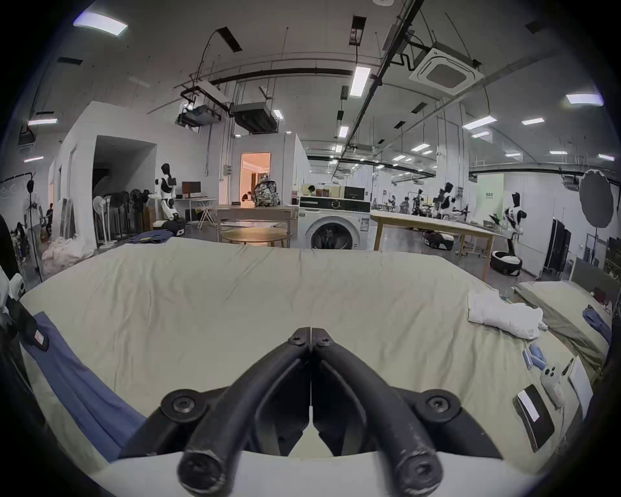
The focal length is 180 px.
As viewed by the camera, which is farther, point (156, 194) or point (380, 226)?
point (156, 194)

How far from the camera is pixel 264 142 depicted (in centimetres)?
569.7

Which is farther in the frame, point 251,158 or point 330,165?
point 330,165

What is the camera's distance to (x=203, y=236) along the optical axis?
3399 millimetres

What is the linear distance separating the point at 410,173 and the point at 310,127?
4.97 m

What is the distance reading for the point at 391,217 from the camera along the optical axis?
1428mm

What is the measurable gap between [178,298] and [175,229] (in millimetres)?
3542

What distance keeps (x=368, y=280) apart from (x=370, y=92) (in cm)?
485.2

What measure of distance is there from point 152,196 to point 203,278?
146.19 inches

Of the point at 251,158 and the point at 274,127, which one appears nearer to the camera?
the point at 274,127

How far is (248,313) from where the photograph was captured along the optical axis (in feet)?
1.37

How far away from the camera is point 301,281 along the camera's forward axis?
606 millimetres

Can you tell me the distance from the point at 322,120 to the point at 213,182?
562.1 cm

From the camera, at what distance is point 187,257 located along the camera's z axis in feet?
2.33

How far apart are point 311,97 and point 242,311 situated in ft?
27.66

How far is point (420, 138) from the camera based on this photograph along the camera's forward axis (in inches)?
235.56

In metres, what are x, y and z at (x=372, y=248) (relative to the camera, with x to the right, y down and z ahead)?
(0.555, -0.005, 1.586)

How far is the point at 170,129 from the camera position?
11.491 feet

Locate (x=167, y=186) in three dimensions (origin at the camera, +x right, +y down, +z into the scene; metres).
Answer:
(-2.889, -1.248, 2.858)

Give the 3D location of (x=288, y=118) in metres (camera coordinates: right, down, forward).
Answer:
(-1.030, -6.156, 7.289)

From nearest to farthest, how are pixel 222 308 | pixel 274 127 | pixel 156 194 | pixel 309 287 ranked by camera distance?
pixel 222 308
pixel 309 287
pixel 156 194
pixel 274 127

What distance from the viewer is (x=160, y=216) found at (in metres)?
3.83

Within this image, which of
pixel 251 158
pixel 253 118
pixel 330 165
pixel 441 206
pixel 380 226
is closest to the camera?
pixel 380 226
